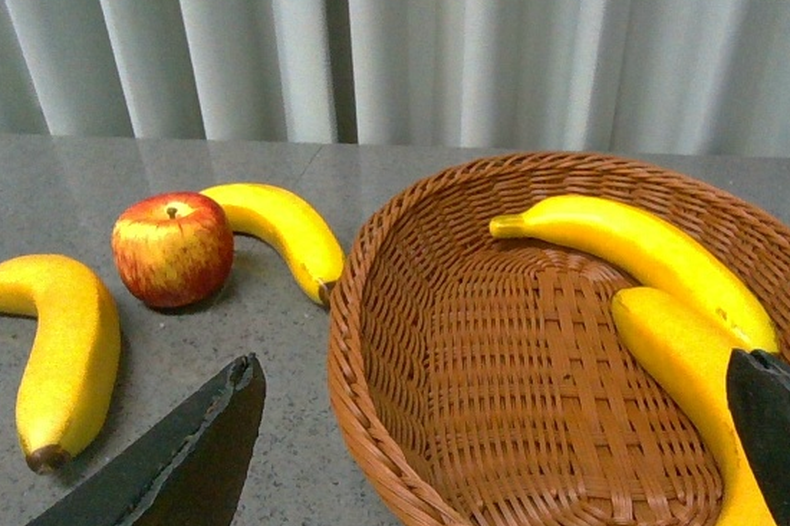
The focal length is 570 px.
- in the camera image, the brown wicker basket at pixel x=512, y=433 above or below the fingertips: Below
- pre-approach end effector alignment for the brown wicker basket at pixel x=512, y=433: Right: 1 inch, down: 6 inches
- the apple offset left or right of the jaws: Left: 6 inches
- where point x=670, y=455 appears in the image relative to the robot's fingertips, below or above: Below
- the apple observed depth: 14 inches
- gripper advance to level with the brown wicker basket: 5 inches
